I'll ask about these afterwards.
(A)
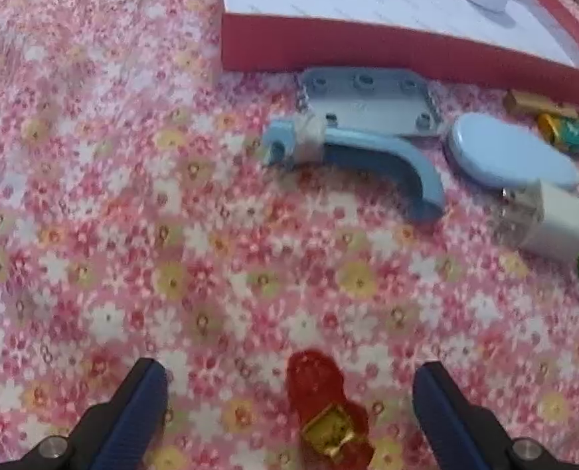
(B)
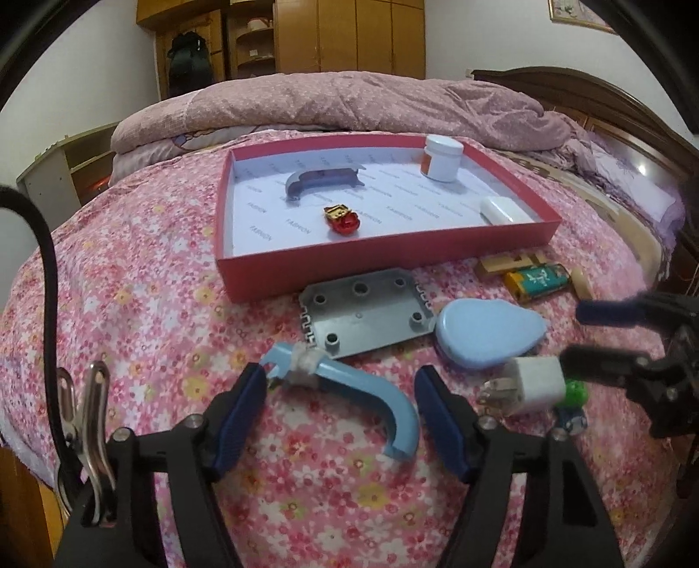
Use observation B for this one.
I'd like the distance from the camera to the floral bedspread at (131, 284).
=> Somewhere near 5.8in.
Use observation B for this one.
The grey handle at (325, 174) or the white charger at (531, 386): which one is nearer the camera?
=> Should be the white charger.
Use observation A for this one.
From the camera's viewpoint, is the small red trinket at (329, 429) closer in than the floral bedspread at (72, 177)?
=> yes
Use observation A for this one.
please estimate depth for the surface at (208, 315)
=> Its depth is about 5.1in.
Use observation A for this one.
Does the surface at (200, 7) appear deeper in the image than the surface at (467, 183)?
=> yes
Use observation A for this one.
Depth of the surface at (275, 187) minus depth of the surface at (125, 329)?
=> Roughly 1.4in farther from the camera.
